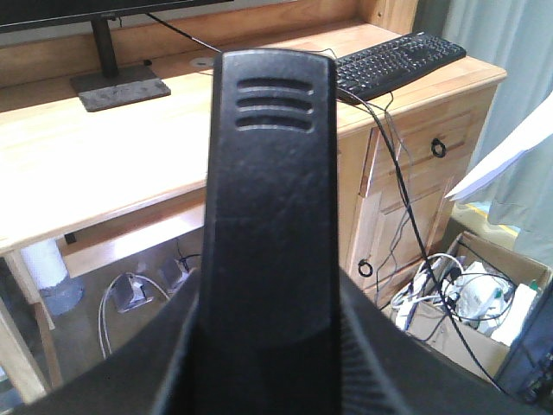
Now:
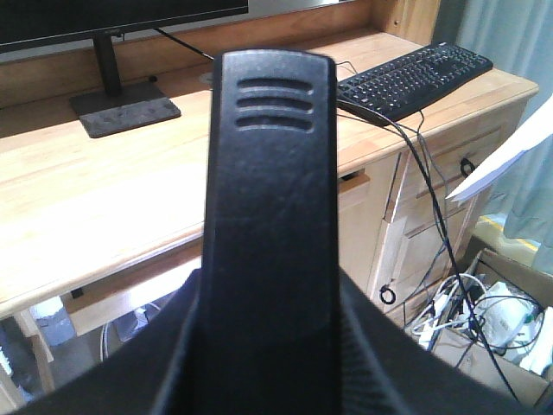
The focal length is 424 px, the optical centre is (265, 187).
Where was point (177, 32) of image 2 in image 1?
[171, 20]
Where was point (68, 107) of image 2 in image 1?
[68, 86]
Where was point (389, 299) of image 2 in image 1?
[367, 272]
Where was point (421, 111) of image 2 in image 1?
[391, 93]
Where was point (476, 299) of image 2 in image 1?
[455, 279]
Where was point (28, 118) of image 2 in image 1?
[32, 95]
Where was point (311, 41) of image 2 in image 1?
[298, 31]
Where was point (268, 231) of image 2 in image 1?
moved
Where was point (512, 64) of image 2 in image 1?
[494, 55]
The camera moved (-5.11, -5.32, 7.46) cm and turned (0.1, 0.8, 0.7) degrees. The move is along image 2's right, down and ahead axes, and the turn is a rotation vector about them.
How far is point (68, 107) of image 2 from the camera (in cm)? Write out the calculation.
Same point in image 1: (68, 86)
Lens distortion: small
With the camera's turn undone = (68, 86) rotated by (-0.1, -0.8, -0.7) degrees = (60, 89)
Disparity in y = 89 - 107 = -18 px
Pixels from centre = 89 - 187 = -98 px
Depth = (focal length · move down - pixels from centre · move ahead) / disparity = (424 · (-5.32) - (-98) · 7.46) / (-18) = (-2255.68 - (-731.08)) / (-18) = -1524.6 / (-18) = 84.7 cm
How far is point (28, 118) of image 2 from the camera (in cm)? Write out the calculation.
Same point in image 1: (32, 95)
Lens distortion: small
With the camera's turn undone = (32, 95) rotated by (-0.1, -0.8, -0.7) degrees = (23, 98)
Disparity in y = 98 - 118 = -20 px
Pixels from centre = 98 - 187 = -89 px
Depth = (focal length · move down - pixels from centre · move ahead) / disparity = (424 · (-5.32) - (-89) · 7.46) / (-20) = (-2255.68 - (-663.94)) / (-20) = -1591.74 / (-20) = 79.6 cm
